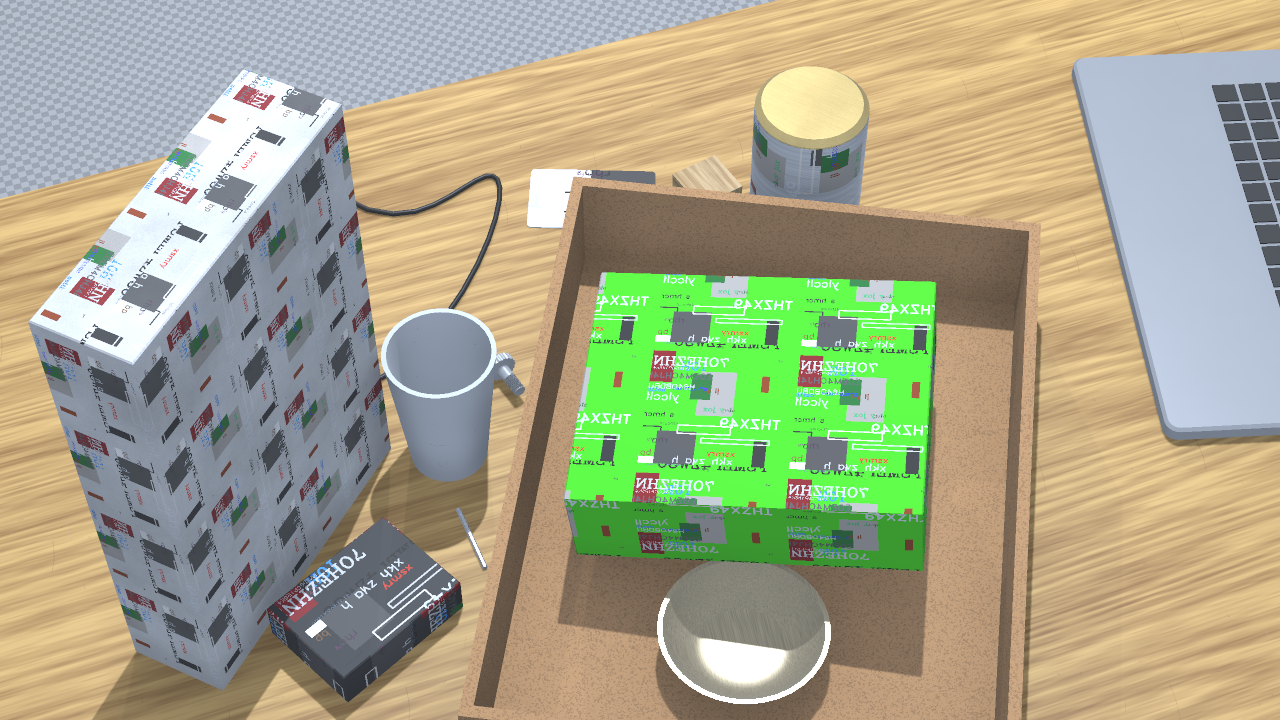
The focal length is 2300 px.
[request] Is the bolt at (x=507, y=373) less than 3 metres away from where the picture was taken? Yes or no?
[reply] Yes
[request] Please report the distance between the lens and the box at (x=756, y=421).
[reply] 1.34 metres
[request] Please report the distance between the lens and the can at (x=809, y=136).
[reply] 1.46 metres
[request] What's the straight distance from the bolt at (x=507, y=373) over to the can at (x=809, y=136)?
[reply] 0.24 metres
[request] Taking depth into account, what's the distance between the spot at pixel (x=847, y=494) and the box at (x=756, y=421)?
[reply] 0.07 metres
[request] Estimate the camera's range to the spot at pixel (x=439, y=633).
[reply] 1.35 metres
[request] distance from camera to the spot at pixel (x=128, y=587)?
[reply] 1.28 metres
